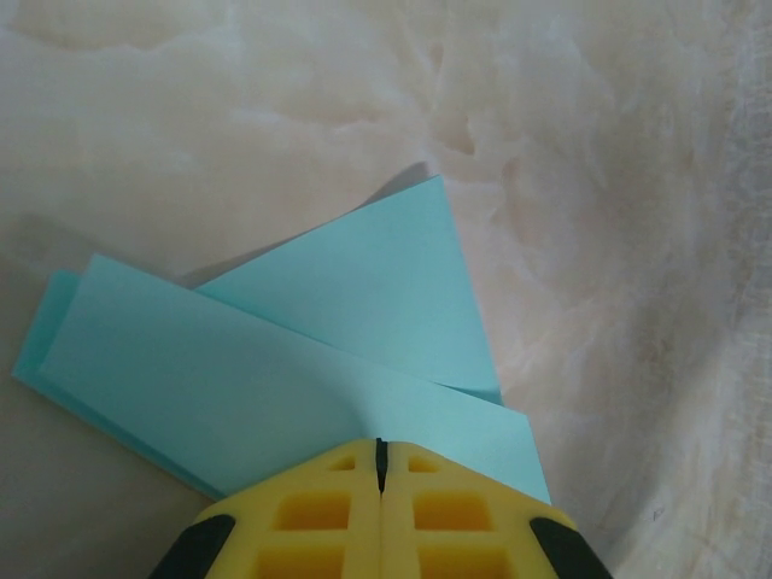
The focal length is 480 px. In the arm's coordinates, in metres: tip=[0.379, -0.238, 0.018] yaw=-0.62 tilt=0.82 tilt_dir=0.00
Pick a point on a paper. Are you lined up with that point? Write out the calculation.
Paper: pixel (302, 350)
Going straight down, the gripper lands at: (369, 461)
Error right in the picture ≈ -0.017 m
Error up in the picture ≈ 0.025 m
Picture right, in the arm's axes = (cos(yaw), sin(yaw)) = (cos(-0.62), sin(-0.62)) = (0.814, -0.581)
Picture up, in the arm's axes = (-sin(yaw), cos(yaw)) = (0.581, 0.814)
Move = error right × picture right + error up × picture up = -0.017 × (0.814, -0.581) + 0.025 × (0.581, 0.814) = (0.001, 0.030) m
Goal = tip + move = (0.379, -0.238) + (0.001, 0.030) = (0.380, -0.208) m
Distance to move = √(0.001² + 0.030²) = 0.030 m
Lined up (within 0.02 m)? 0.030 ≥ 0.02, so no
